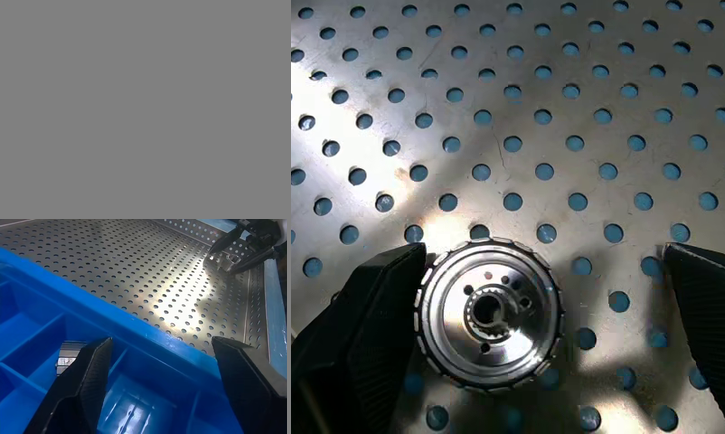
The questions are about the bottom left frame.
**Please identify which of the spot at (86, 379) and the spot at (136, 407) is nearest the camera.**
The spot at (86, 379).

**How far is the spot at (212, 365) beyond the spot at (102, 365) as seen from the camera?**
1.0 inches.

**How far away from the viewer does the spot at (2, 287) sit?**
5.5 inches.

